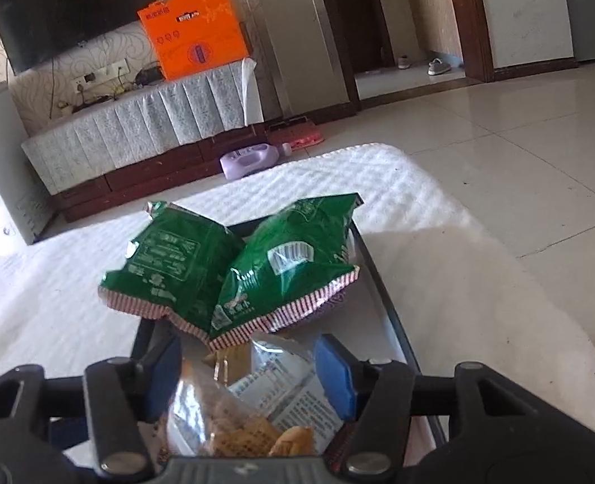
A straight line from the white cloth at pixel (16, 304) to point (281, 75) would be 1.99m long.
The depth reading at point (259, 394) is 0.20m.
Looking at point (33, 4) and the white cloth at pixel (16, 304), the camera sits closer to the white cloth at pixel (16, 304).
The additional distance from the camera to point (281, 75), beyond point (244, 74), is 0.43m.
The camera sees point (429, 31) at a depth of 3.03m.
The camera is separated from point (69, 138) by 1.73m.
